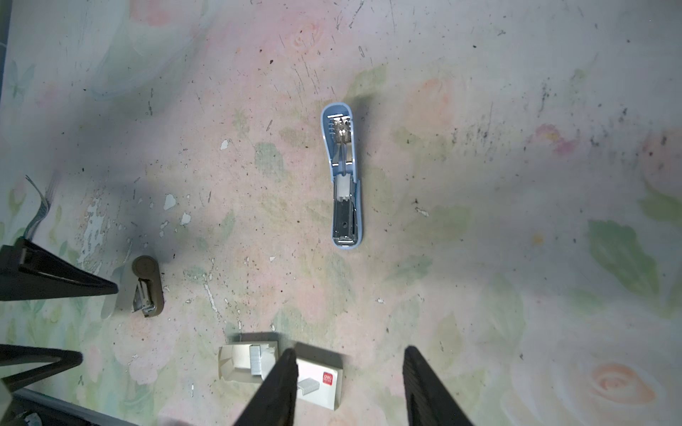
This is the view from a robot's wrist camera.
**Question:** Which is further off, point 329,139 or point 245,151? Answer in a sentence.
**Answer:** Point 245,151 is deeper.

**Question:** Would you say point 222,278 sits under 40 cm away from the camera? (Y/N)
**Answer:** Y

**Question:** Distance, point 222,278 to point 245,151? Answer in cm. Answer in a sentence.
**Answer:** The distance is about 13.3 cm.

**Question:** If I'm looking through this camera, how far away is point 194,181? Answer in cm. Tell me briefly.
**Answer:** Around 28.5 cm.

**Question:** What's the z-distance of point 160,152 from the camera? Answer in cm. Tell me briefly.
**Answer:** Approximately 30.8 cm.

